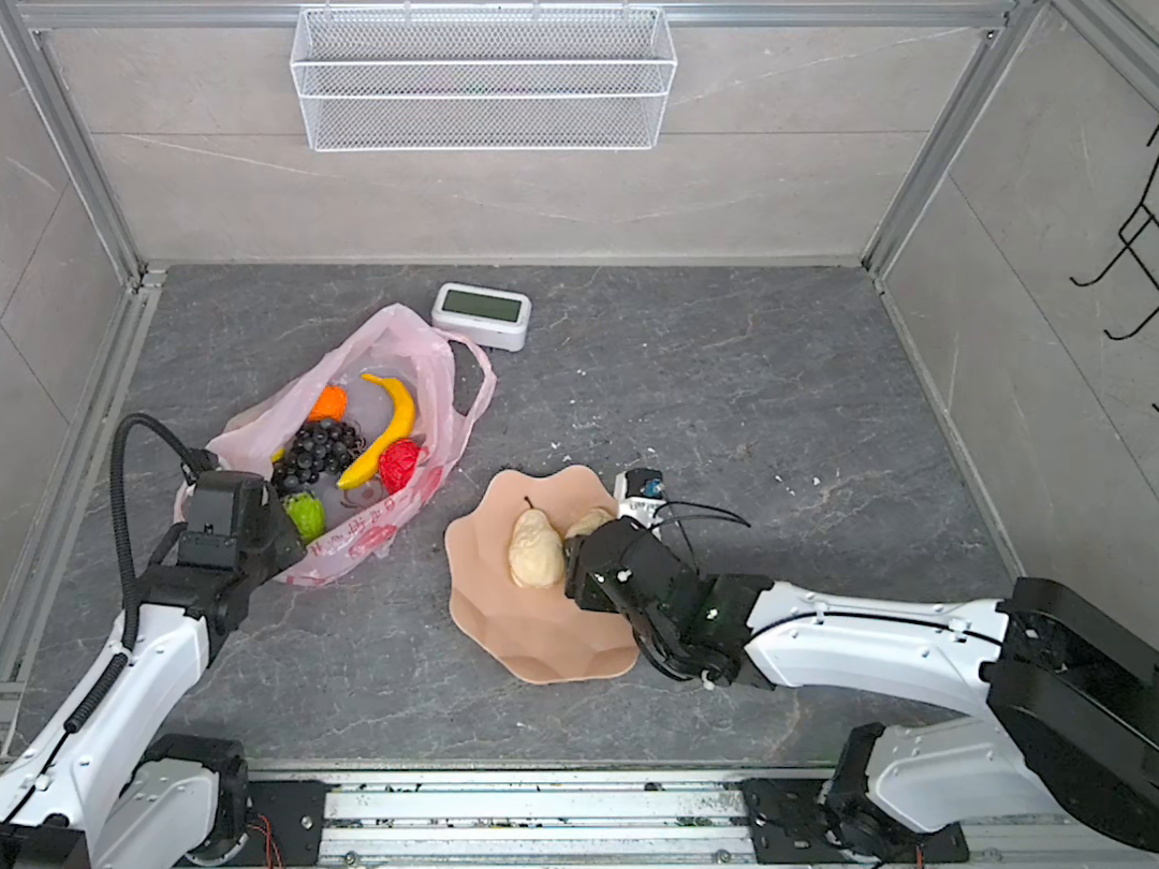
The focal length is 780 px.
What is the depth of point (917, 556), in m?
0.930
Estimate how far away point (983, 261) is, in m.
1.037
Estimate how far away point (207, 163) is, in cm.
112.1
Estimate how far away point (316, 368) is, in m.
0.935
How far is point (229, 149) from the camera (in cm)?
110.7
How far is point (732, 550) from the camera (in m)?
0.935
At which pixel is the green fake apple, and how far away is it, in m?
(308, 513), 0.895 m
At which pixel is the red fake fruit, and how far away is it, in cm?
(395, 460), 93.3 cm
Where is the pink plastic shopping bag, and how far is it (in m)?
(445, 383), 0.949 m
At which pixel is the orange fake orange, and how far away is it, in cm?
(332, 404), 100.6 cm
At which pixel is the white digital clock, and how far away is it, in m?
(496, 319), 1.101 m
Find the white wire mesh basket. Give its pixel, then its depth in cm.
(411, 87), 102.6 cm
